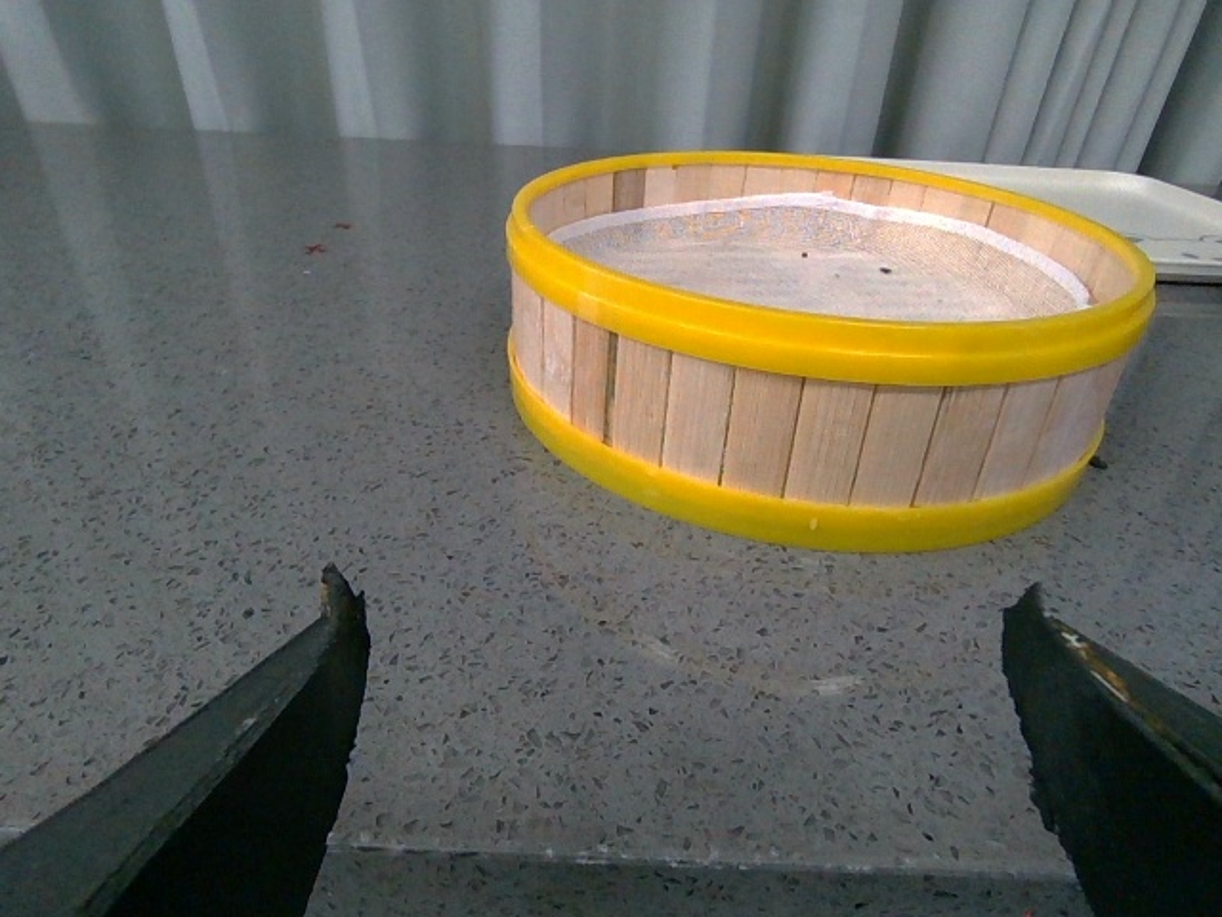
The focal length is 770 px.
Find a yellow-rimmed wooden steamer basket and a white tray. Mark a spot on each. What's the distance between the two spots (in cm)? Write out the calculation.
Yellow-rimmed wooden steamer basket: pixel (757, 421), depth ≈ 19.9 cm
White tray: pixel (1173, 220), depth ≈ 58.9 cm
Offset across the image ≈ 44.0 cm
Depth offset = 58.9 - 19.9 = 39.0 cm
Distance = √(offset across the image² + depth offset²) = √(44.0² + 39.0²) = 58.8 cm
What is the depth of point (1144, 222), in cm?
58.1
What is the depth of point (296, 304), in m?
0.356
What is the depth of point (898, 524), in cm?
20.8
